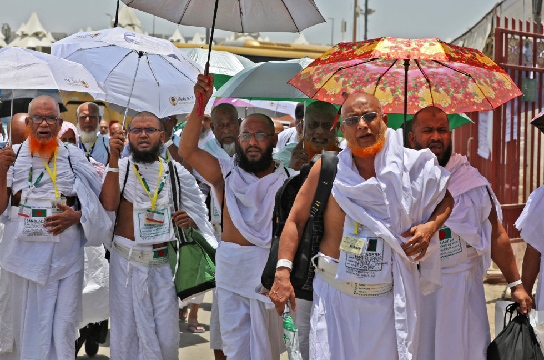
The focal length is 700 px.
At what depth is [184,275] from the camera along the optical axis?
5393mm

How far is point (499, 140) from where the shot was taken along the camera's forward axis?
346 inches

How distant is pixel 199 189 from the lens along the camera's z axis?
6355mm

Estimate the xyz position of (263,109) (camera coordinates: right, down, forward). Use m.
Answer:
(-0.15, -1.33, 13.14)

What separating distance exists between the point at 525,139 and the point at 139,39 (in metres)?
5.44

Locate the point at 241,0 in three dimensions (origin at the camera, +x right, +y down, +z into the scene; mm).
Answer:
(-225, -1335, 5158)

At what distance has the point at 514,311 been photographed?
16.0ft

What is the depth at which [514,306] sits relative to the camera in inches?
166

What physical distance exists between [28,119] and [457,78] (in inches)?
127

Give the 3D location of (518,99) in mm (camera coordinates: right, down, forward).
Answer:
(3133, -1025, 8738)

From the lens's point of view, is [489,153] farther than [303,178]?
Yes

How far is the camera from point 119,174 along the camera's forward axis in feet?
17.7

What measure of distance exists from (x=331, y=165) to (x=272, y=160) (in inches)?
57.4

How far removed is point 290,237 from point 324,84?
182 cm

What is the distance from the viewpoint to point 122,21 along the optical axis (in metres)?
28.2

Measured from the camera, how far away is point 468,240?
4237mm

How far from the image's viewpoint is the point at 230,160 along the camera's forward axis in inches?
205

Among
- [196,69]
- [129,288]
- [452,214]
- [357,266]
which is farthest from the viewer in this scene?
[196,69]

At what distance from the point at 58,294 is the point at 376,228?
274cm

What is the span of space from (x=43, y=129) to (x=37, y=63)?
0.51 m

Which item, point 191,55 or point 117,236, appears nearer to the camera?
point 117,236

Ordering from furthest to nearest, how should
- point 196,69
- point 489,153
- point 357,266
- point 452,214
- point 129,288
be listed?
point 489,153, point 196,69, point 129,288, point 452,214, point 357,266
